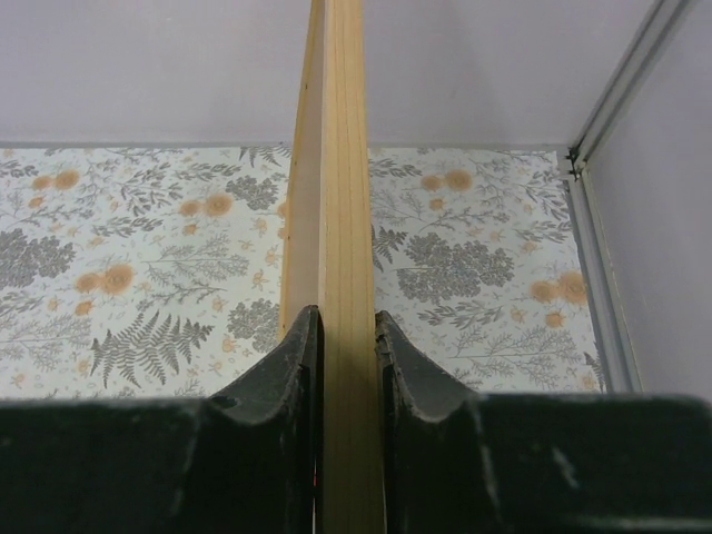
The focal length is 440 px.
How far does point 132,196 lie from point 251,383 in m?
0.669

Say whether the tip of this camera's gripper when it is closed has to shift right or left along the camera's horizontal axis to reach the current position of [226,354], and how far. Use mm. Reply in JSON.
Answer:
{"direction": "left", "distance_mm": 155}

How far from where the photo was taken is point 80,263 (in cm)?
60.9

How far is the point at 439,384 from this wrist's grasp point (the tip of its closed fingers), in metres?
0.066

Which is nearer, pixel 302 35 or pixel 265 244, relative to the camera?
pixel 302 35

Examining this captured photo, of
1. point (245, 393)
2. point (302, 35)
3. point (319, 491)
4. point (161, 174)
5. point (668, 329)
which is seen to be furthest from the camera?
point (161, 174)

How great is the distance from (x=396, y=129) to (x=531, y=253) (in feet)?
0.892

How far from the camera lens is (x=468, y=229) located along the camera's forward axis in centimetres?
60.4

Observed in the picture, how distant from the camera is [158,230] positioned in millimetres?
628

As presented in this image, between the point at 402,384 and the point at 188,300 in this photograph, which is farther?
the point at 188,300

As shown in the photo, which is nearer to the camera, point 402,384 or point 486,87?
point 402,384

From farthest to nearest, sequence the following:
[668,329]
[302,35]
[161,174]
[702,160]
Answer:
[161,174] > [302,35] > [668,329] > [702,160]

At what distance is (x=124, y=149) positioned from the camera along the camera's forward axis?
2.321ft

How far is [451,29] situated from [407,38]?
0.053 metres

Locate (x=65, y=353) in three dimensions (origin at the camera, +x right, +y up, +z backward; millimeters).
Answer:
(-367, -107, -547)

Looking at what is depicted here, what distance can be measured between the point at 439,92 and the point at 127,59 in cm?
42.9

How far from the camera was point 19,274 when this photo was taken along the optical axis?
0.606 metres

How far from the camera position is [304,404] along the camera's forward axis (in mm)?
96

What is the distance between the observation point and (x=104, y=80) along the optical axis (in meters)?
0.615

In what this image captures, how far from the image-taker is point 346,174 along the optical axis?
0.152 meters

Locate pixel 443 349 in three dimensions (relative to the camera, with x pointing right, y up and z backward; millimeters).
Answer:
(108, -98, -527)

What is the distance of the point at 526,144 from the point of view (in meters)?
0.672

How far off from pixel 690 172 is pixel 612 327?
0.193m

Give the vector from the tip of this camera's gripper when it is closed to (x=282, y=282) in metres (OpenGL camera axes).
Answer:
(-0.090, 0.001, -0.407)

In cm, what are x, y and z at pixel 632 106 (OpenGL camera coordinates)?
(35.3, 20.6, -54.6)

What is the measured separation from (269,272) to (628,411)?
1.861 feet

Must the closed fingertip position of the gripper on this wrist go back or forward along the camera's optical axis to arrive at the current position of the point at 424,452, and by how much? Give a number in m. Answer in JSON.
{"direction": "back", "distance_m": 0.089}
